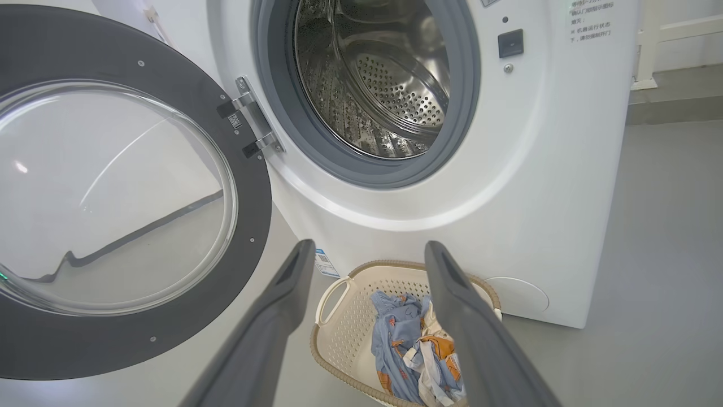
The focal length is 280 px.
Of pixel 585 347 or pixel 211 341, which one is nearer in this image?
pixel 585 347

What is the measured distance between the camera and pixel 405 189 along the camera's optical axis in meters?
0.43

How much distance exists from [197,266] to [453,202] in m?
0.42

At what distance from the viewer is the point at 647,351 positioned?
38.3 centimetres

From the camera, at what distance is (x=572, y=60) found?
22.2cm

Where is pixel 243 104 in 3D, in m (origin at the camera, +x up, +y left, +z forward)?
(0.161, 0.189, 0.446)

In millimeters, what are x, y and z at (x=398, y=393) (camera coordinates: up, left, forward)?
(-290, -59, 418)

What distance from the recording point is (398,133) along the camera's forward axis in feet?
2.16

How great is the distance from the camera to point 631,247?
519 mm

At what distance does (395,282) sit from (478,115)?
0.35 meters

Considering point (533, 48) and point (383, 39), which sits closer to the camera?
point (533, 48)

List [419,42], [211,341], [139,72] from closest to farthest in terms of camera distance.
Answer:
[139,72]
[419,42]
[211,341]

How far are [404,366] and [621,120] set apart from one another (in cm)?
41.4

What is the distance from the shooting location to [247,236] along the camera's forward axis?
19.49 inches

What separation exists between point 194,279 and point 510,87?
1.705 ft

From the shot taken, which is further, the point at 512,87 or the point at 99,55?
the point at 99,55

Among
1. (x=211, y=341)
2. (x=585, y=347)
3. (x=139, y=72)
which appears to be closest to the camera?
(x=139, y=72)

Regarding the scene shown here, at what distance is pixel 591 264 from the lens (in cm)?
33.4

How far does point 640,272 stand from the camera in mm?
478

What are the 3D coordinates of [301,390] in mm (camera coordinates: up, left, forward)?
(-356, 112, 523)

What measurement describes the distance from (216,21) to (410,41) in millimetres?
381

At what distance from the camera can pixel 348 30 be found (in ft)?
1.90

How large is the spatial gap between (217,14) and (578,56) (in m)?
0.44
